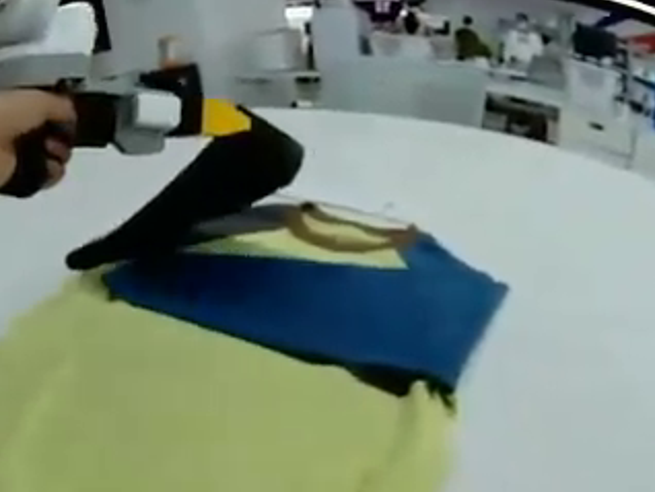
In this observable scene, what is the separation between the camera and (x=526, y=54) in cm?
507.5

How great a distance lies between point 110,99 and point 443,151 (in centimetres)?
62.0

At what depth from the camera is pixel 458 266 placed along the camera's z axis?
373 mm

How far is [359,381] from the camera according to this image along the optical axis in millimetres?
251

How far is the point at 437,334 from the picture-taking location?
0.283 m

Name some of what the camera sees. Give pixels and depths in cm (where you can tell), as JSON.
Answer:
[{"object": "garment", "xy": [194, 458], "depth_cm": 19.8}, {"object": "dark sleeve", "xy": [184, 200]}, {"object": "white table", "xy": [627, 375]}]

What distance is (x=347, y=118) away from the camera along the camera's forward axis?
3.400 ft

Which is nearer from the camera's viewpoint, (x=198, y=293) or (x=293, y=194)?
(x=198, y=293)

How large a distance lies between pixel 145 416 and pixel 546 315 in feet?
0.984

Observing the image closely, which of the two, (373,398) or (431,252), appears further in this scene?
(431,252)

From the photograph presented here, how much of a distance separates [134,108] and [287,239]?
0.212 m

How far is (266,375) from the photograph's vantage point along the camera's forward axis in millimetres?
255

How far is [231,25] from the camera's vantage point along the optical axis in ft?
9.241

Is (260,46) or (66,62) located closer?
(66,62)

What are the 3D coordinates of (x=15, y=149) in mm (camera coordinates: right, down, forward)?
(-174, -68, 205)

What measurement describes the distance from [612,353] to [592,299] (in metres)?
0.073

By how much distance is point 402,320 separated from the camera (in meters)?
0.298

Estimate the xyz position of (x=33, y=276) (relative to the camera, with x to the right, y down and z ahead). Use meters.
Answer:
(-0.306, 0.019, 0.388)
